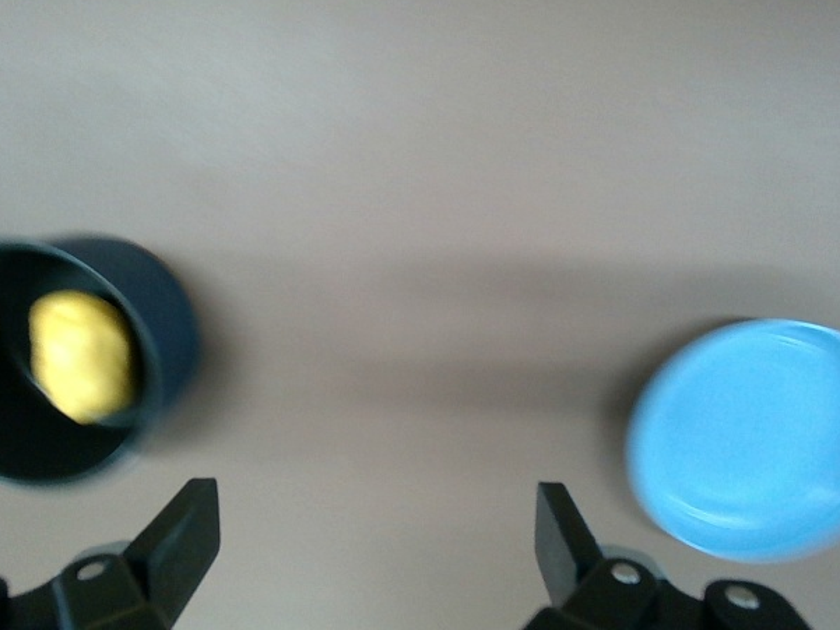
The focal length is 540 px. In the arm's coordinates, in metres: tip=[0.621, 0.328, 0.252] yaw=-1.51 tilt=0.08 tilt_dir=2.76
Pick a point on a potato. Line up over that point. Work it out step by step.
Potato: at (80, 356)
Where the gripper would land: (412, 312)
Gap right in the image ≈ -0.232 m
Gap up in the image ≈ -0.019 m
Image right, in the arm's axes = (cos(yaw), sin(yaw)) = (cos(-1.51), sin(-1.51)) = (0.061, -0.998)
Image up, in the arm's axes = (-sin(yaw), cos(yaw)) = (0.998, 0.061)
Move = gap right × image right + gap up × image up = -0.232 × (0.061, -0.998) + (-0.019) × (0.998, 0.061) = (-0.033, 0.230) m
Goal = tip + move = (0.621, 0.328) + (-0.033, 0.230) = (0.588, 0.558) m
Distance to move = √((-0.033)² + 0.230²) = 0.232 m
Lined up to begin with (within 0.02 m)? 0.232 ≥ 0.02, so no
